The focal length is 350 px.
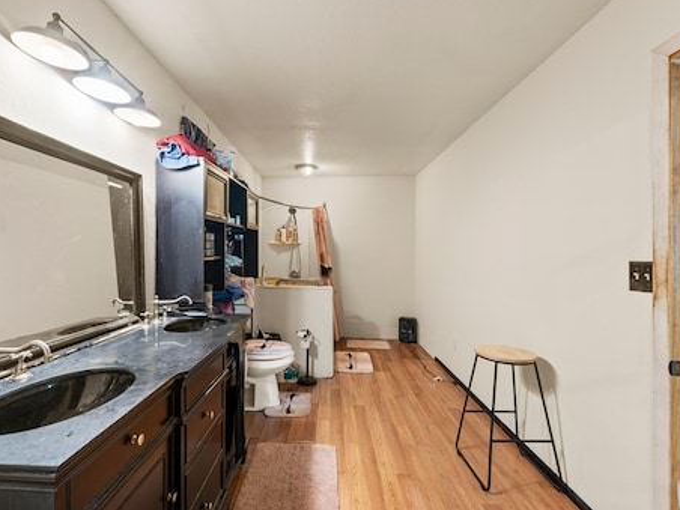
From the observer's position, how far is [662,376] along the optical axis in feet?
4.78

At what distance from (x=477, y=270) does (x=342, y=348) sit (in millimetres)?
2273

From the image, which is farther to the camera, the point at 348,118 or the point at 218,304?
the point at 348,118

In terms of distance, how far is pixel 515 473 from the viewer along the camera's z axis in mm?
2143

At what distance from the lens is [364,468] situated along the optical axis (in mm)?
2115

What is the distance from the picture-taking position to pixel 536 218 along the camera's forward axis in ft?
7.61

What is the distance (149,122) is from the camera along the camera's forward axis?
5.72 feet

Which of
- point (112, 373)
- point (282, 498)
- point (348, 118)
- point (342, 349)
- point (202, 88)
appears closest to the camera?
point (112, 373)

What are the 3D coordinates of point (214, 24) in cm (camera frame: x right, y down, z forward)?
(-64, -116, 172)

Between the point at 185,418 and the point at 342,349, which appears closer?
the point at 185,418

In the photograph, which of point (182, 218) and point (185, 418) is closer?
point (185, 418)

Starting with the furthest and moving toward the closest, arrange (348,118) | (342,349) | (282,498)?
(342,349) → (348,118) → (282,498)

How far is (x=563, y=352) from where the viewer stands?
6.64 feet

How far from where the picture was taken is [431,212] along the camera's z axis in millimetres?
4514

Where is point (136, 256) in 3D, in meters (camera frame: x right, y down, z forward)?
(-1.11, 0.01, 1.81)

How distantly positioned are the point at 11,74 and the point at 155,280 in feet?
3.98

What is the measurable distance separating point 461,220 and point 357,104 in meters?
1.56

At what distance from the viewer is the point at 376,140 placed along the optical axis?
11.9 ft

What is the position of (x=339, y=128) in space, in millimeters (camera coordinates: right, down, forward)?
(-26, -1168, 3261)

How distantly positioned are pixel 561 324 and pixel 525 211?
77 centimetres

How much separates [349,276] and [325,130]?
2.45 meters

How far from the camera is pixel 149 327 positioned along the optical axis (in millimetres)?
1791

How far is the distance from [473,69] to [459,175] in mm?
1419
